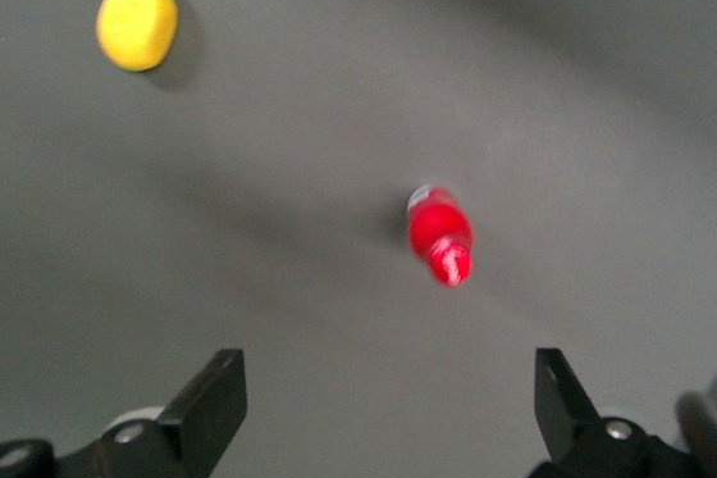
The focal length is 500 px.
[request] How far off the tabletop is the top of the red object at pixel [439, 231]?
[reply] 0.180 m.
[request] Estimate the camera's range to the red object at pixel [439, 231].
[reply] 0.348 m.
